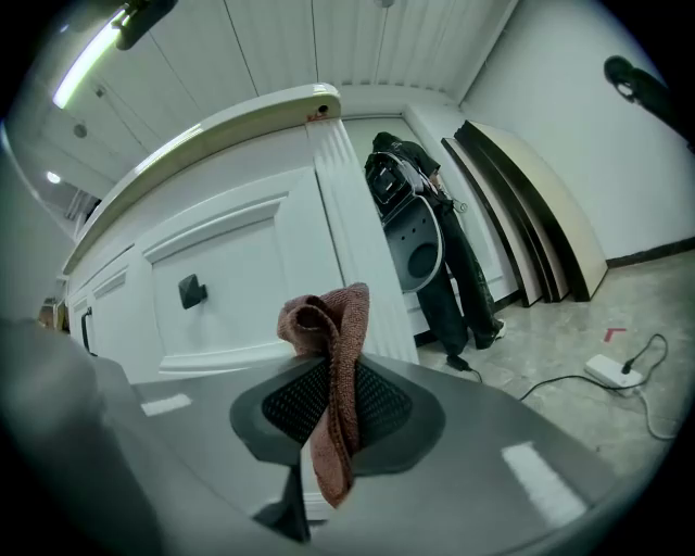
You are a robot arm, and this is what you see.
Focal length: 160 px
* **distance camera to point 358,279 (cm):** 14.8
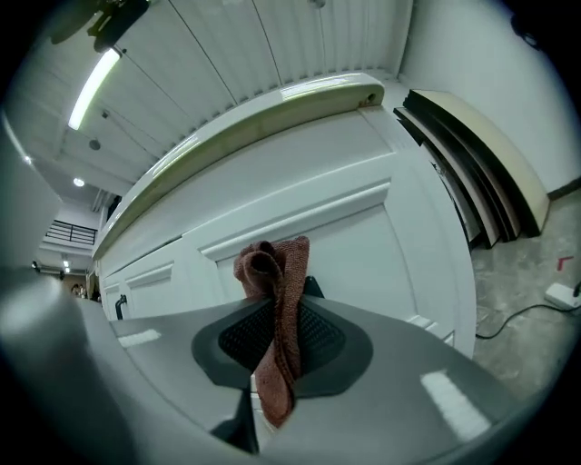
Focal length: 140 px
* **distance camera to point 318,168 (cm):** 14.7
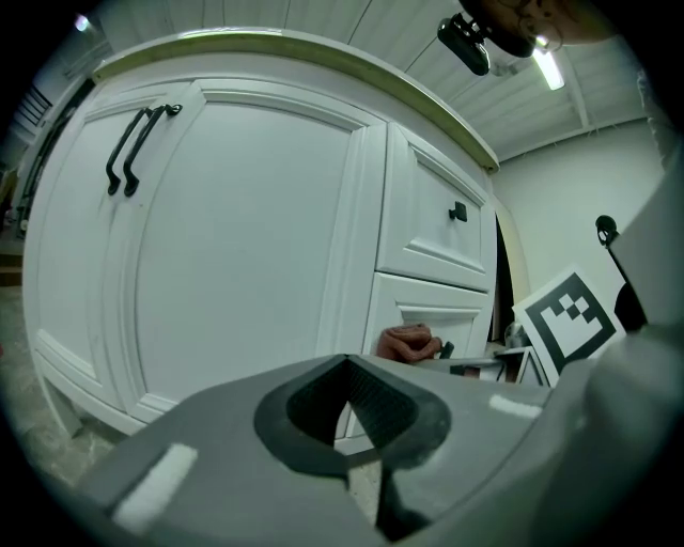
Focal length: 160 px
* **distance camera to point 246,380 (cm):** 6.5
